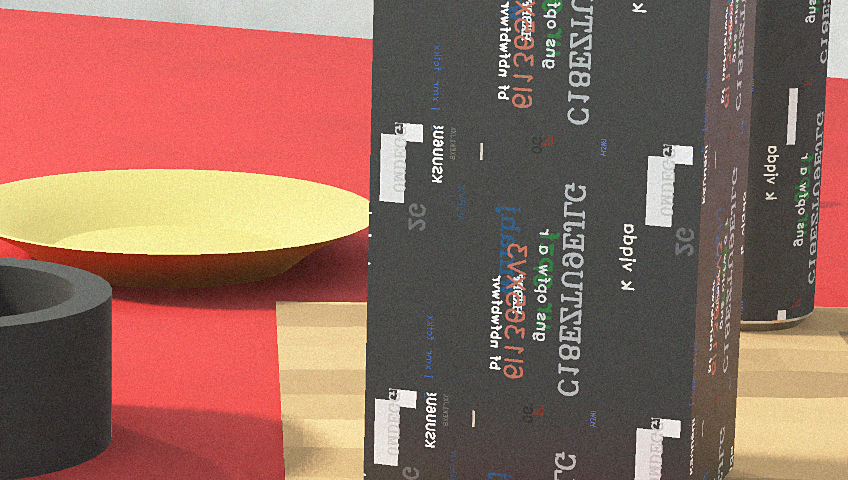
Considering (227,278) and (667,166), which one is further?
(227,278)

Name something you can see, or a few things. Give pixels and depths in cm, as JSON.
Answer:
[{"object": "plate", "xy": [176, 224], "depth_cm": 121.2}]

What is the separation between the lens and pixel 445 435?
848 mm

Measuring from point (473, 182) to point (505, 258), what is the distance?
0.024 meters

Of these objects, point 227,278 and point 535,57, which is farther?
point 227,278

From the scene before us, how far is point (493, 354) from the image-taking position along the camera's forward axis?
0.838 meters

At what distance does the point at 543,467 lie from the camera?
84.0 cm

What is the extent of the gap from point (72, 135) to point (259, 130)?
96 millimetres

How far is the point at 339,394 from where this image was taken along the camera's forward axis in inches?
37.92

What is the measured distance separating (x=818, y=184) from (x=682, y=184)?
0.865 ft

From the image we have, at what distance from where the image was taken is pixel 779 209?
3.446ft

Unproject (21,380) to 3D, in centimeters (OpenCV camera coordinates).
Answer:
(-12.1, 4.2, 86.2)

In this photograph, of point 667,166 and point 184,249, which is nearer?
point 667,166

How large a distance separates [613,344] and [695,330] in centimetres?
2.5

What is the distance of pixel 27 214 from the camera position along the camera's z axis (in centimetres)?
118.5

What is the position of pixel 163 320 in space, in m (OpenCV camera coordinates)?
(-0.097, 0.030, 1.066)

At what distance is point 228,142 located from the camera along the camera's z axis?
142.6cm

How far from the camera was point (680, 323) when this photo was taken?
81.9 cm
